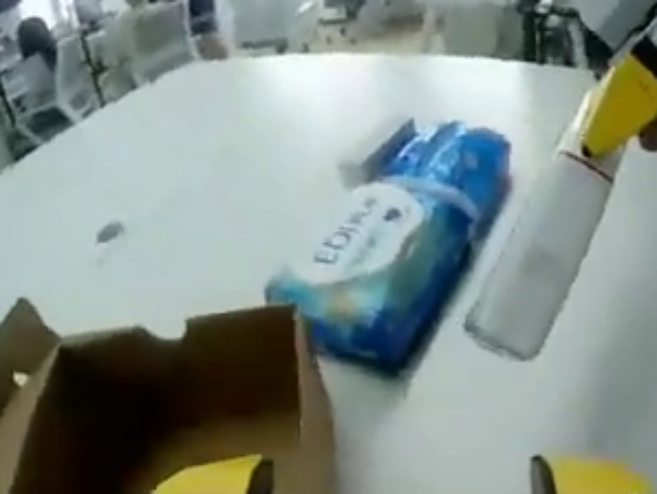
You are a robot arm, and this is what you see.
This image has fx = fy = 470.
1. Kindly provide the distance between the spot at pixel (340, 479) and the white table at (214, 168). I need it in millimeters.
Roughly 454 mm in a straight line.
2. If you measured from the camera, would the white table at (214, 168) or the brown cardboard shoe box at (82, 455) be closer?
The brown cardboard shoe box is closer to the camera.
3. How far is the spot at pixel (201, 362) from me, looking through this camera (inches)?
10.0 in, roughly.
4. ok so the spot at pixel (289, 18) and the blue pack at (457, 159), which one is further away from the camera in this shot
It would be the spot at pixel (289, 18).
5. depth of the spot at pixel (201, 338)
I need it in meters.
Looks like 0.243 m.
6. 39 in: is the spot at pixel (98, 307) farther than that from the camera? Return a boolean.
False
